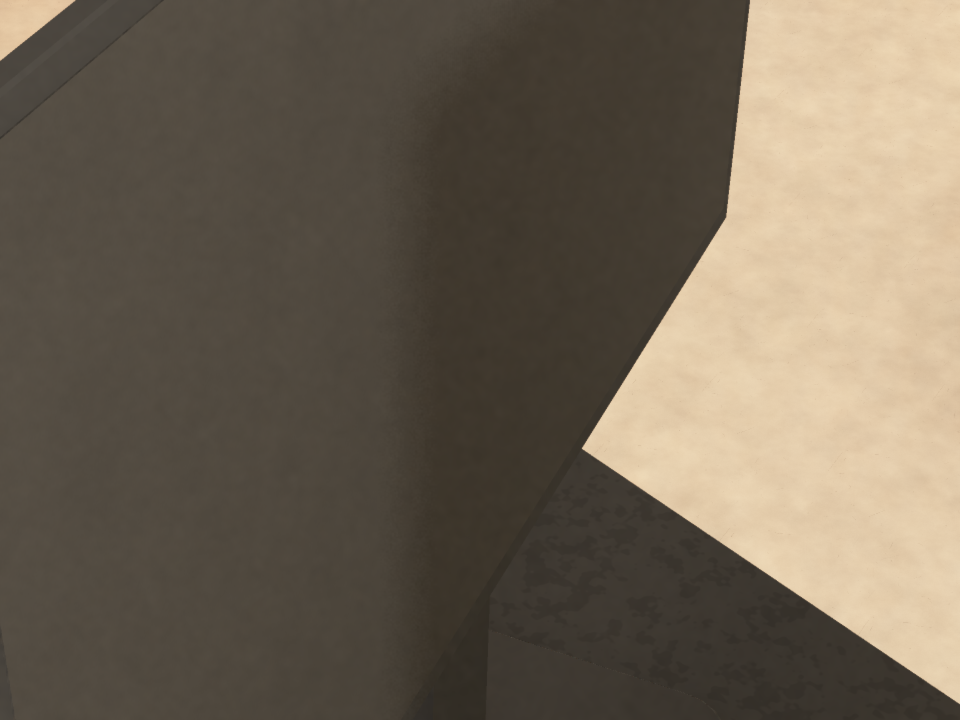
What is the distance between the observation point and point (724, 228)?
256.4cm

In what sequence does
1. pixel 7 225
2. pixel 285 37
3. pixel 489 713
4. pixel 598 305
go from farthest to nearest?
1. pixel 489 713
2. pixel 598 305
3. pixel 285 37
4. pixel 7 225

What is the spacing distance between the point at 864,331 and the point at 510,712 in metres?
1.514

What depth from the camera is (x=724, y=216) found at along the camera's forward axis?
1.046 metres

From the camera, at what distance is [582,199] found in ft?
2.658

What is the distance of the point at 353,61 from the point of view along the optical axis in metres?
0.575

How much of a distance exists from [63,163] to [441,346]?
26.8cm

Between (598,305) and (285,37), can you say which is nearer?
(285,37)

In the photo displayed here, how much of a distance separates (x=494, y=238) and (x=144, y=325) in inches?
9.45

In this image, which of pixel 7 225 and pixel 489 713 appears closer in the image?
pixel 7 225

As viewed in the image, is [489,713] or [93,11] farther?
[489,713]

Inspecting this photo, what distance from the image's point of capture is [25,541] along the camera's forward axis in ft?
1.562

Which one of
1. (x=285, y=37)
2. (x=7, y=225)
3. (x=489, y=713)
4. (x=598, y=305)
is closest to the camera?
(x=7, y=225)

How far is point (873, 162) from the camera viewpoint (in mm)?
2688

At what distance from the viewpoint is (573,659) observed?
990mm

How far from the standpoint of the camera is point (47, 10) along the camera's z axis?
2.949 m

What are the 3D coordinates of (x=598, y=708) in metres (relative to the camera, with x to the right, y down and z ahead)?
(0.053, 0.156, 0.966)

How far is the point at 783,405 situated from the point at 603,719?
136.8 cm

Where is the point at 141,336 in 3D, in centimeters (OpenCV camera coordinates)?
(-7.9, -0.5, 50.2)

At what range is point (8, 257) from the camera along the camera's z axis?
438mm

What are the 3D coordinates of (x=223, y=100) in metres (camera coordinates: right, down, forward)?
(-0.061, -0.061, 0.510)

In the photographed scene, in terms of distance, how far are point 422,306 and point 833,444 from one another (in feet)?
5.322

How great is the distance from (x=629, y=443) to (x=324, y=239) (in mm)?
1670
